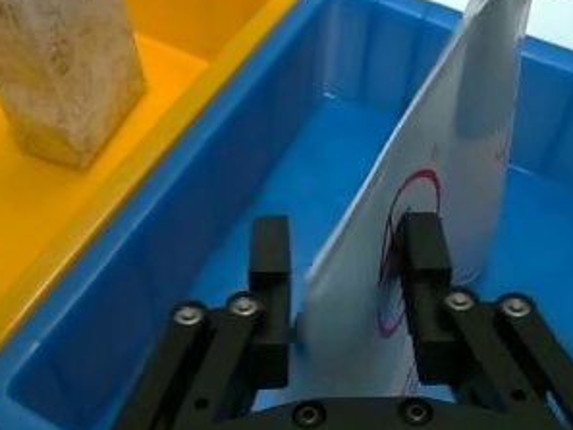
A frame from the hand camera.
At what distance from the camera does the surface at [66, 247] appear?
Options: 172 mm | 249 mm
249 mm
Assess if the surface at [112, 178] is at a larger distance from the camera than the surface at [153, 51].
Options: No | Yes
No
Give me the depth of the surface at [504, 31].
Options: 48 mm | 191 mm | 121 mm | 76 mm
191 mm
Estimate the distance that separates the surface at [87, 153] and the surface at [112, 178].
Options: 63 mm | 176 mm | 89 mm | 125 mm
89 mm
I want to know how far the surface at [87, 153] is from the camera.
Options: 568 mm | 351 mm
351 mm
